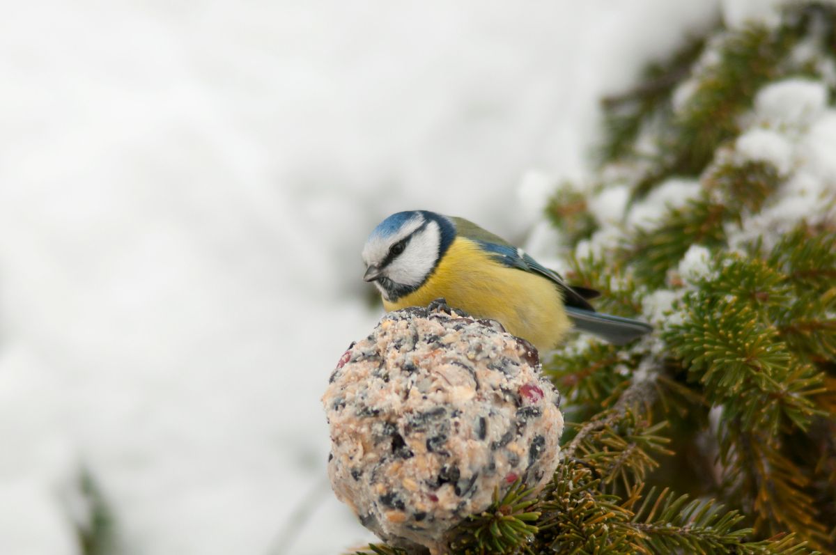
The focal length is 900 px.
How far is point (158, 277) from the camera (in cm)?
39.2
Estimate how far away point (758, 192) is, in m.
0.33
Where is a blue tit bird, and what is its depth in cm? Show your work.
Position in the image: (481, 280)
Edges: (368, 240), (646, 333)
Span in pixels = √((646 - 368)² + (333 - 240)²) = 293 px
True span ≈ 10.3 cm
Distance = focal length · true span / span in pixels = 900 · 10.3 / 293 = 31.6 cm
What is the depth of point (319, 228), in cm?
42.1
